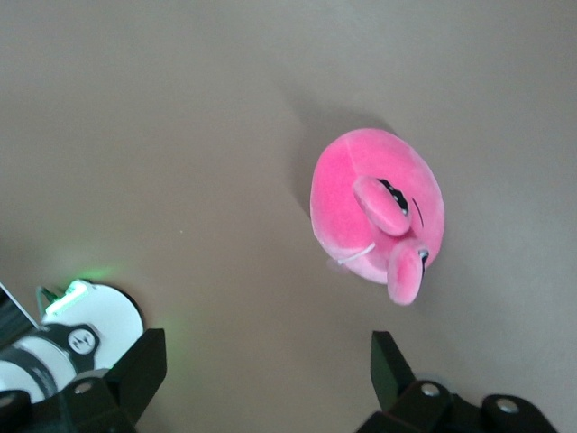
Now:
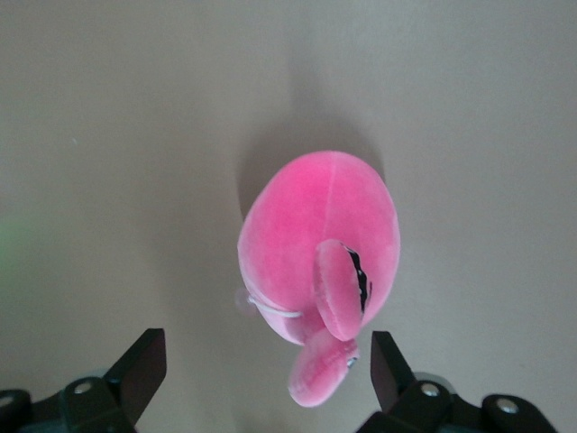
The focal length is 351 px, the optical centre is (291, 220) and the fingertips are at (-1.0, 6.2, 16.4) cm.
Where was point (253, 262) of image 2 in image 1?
[326, 232]
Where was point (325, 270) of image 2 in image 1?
[359, 191]
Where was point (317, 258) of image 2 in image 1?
[354, 190]
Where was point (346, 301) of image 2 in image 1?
[382, 202]
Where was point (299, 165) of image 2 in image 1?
[325, 154]
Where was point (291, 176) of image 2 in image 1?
[322, 163]
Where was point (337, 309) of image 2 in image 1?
[379, 209]
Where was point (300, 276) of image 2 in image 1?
[357, 217]
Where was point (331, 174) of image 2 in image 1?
[346, 146]
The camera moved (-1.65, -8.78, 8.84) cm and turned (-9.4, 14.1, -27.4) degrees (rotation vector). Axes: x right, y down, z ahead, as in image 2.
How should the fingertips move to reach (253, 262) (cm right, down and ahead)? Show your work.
Same point in image 1: (326, 232)
Lens distortion: small
With the camera's turn undone = (326, 232) rotated by (9.4, -14.1, 27.4) degrees = (246, 170)
Parallax in y = 170 - 262 = -92 px
Pixels from centre = 170 - 220 = -50 px
Depth = (focal length * move down - pixels from centre * move ahead) / parallax = (351 * (-8.78) - (-50) * 8.84) / (-92) = (-3081.78 - (-442)) / (-92) = -2639.78 / (-92) = 28.7 cm
Right of the camera = (x - centre x) * depth / focal length = (253 - 291) * 28.7 / 351 = -3.1 cm
Down from the camera = (y - centre y) * depth / focal length = (262 - 220) * 28.7 / 351 = 3.4 cm
Offset = (right, down, depth) - fingertips = (-3.1, 3.4, 28.7) - (-1.0, 6.2, 16.4) = (-2.1, -2.8, 12.3) cm
Between the fingers? no
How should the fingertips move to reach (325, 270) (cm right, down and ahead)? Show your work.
Same point in image 1: (359, 191)
Lens distortion: small
With the camera's turn undone = (359, 191) rotated by (9.4, -14.1, 27.4) degrees = (295, 150)
Parallax in y = 150 - 270 = -120 px
Pixels from centre = 150 - 220 = -70 px
Depth = (focal length * move down - pixels from centre * move ahead) / parallax = (351 * (-8.78) - (-70) * 8.84) / (-120) = (-3081.78 - (-618.8)) / (-120) = -2462.98 / (-120) = 20.5 cm
Right of the camera = (x - centre x) * depth / focal length = (325 - 291) * 20.5 / 351 = 2.0 cm
Down from the camera = (y - centre y) * depth / focal length = (270 - 220) * 20.5 / 351 = 2.9 cm
Offset = (right, down, depth) - fingertips = (2.0, 2.9, 20.5) - (-1.0, 6.2, 16.4) = (3.0, -3.3, 4.1) cm
Between the fingers? no
